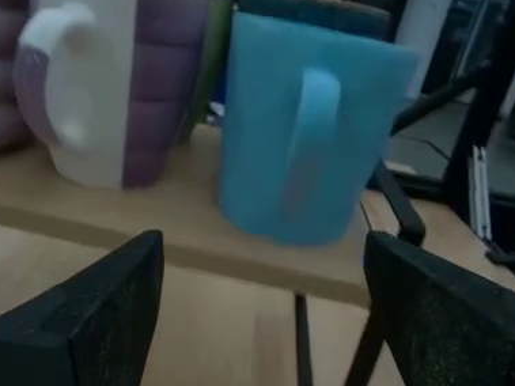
Input: quick check: the blue mug left or right of the tool tip
Tell me briefly.
Output: The blue mug? right.
Input: how far is the blue mug off the gripper line vertically in the hand cam
Use centimeters. Answer in a sentence.
Output: The blue mug is 1.5 cm up.
Input: What's the approach-axis offset to the blue mug from the fingertips? Use centimeters. Tell me briefly.
Output: 6.2 cm forward.
